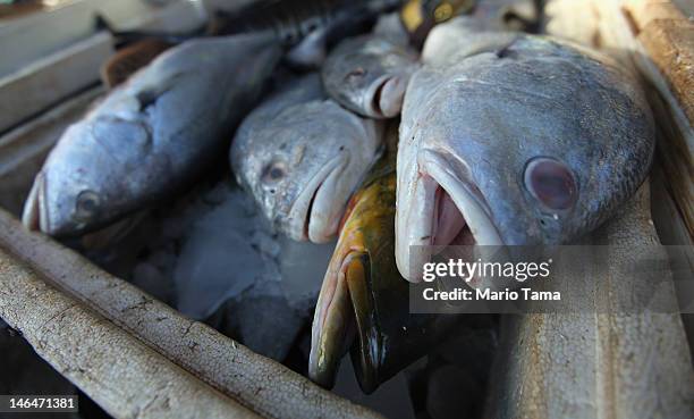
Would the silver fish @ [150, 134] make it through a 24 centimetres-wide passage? yes
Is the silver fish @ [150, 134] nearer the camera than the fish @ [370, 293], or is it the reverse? the fish
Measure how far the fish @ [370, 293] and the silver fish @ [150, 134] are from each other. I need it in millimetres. Just about 289 millimetres.
